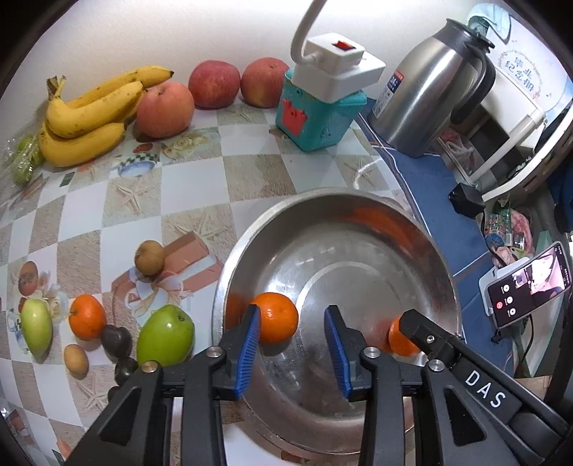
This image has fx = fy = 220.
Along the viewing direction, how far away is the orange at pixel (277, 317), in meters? Depth: 0.141 m.
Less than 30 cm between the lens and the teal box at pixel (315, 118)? Yes
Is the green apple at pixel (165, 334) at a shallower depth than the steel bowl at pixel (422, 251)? Yes
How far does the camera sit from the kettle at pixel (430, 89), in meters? 0.210 m or so.
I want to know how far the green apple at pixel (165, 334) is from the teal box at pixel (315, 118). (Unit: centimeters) Roughly 23.7 cm in a straight line.
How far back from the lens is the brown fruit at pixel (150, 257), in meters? 0.141 m, roughly.
